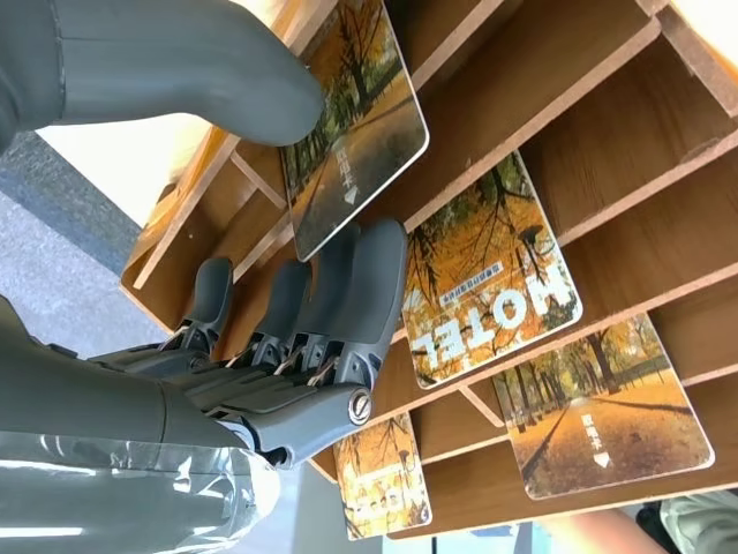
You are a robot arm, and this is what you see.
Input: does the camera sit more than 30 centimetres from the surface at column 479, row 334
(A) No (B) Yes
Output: (A)
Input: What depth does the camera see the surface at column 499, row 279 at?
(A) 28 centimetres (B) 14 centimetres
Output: (B)
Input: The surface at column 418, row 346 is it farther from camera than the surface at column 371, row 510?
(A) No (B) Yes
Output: (A)
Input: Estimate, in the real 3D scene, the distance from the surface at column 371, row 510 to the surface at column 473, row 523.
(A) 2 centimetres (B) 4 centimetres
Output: (B)
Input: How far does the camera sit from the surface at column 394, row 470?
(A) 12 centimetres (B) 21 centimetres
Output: (B)
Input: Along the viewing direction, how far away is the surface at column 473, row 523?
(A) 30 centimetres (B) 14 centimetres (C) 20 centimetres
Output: (C)
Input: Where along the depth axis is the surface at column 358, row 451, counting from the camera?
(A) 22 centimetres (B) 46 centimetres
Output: (A)
